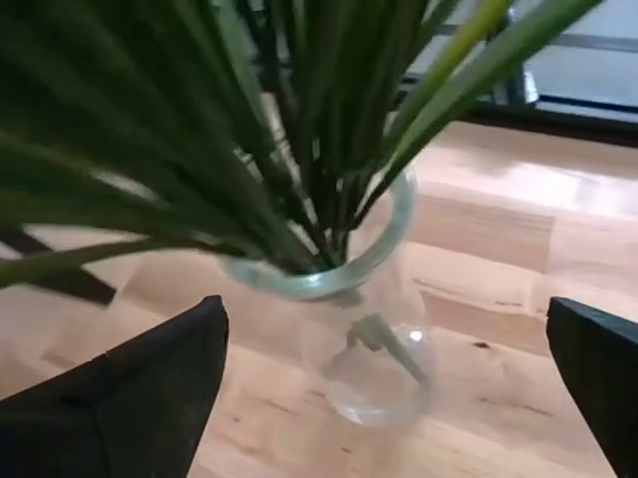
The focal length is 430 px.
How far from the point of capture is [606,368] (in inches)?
3.17

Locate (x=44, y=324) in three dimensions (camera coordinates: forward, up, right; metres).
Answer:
(0.275, -0.052, -0.166)

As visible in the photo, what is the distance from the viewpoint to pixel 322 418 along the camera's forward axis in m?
0.205

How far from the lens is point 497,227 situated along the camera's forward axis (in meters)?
0.234

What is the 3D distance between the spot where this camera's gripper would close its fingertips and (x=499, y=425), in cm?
11.7

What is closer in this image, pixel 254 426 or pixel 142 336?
pixel 142 336

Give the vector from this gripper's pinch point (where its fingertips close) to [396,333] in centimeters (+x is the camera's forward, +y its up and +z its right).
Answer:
(10.5, -2.9, 1.9)

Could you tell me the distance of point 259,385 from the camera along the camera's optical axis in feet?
0.727

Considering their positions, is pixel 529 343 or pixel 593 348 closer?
pixel 593 348

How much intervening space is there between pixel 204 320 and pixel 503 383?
156 millimetres

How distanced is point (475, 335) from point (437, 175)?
0.103 metres

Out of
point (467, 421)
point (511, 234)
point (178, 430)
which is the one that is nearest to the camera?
point (178, 430)

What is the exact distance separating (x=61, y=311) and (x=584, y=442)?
11.51 inches

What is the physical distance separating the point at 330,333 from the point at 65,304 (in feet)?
0.563

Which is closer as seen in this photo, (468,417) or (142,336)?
(142,336)

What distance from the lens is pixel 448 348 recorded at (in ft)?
0.680

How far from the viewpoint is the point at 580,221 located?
22.4cm

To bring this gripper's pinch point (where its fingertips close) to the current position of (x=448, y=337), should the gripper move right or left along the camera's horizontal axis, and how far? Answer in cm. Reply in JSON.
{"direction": "right", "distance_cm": 4.5}

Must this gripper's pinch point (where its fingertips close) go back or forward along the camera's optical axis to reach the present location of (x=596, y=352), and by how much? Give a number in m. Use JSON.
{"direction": "back", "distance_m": 0.024}

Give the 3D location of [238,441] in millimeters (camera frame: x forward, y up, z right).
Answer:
(210, -97, -38)

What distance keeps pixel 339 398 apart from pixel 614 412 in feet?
0.471

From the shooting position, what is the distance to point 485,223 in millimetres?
238

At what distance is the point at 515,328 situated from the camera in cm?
20.4

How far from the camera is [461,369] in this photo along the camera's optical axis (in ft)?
0.657

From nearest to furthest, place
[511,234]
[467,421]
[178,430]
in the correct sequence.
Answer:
[178,430] → [467,421] → [511,234]

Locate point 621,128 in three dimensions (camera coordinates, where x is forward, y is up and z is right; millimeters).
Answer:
(234, 64, 175)

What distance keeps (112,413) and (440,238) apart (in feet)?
0.666
